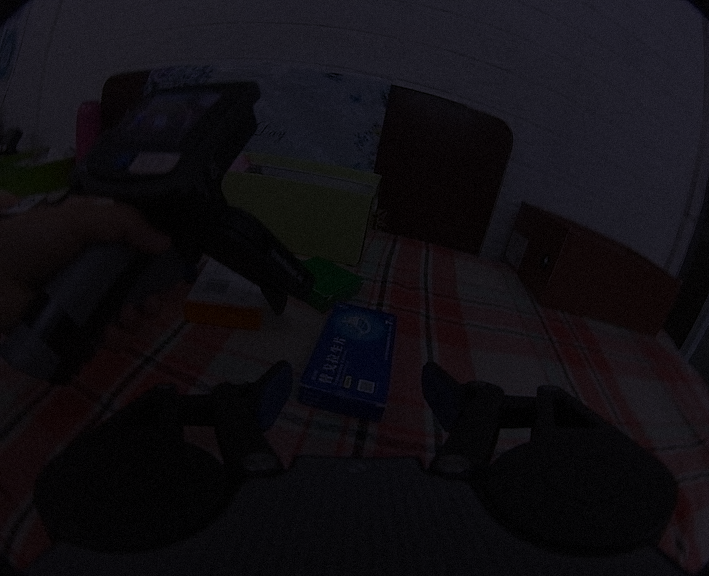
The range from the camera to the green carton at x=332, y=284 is 31.7 centimeters.
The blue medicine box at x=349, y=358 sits 22.8 centimeters from the camera.
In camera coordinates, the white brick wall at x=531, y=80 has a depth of 42.3 centimeters.
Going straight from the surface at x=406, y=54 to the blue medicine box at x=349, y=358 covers 49.2 centimeters.
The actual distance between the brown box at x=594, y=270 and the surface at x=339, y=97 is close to 46.2 centimeters.
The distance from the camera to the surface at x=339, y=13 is 41.8 centimeters.
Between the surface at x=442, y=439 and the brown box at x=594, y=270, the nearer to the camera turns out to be the surface at x=442, y=439.
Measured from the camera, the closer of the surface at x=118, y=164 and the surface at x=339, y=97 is the surface at x=118, y=164.
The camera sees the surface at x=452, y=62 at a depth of 43.6 centimeters.
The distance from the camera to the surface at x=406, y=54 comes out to 44.1 centimeters.
